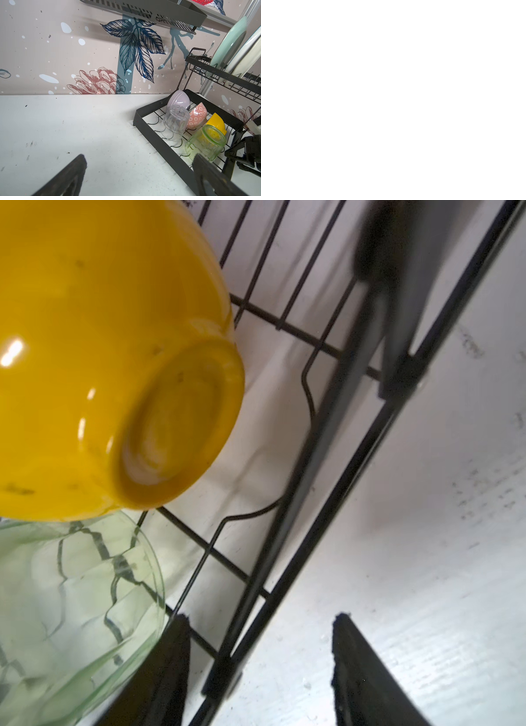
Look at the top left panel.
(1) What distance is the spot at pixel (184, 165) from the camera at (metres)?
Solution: Close to 0.279 m.
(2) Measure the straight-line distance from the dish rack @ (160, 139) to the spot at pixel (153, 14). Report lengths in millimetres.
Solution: Close to 345 mm.
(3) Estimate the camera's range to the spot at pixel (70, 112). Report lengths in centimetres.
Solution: The spot at pixel (70, 112) sits about 41.9 cm away.
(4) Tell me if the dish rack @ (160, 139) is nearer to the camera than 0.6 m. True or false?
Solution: true
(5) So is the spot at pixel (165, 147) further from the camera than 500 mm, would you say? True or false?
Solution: false
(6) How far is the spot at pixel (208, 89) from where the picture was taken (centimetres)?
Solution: The spot at pixel (208, 89) sits about 76.0 cm away.
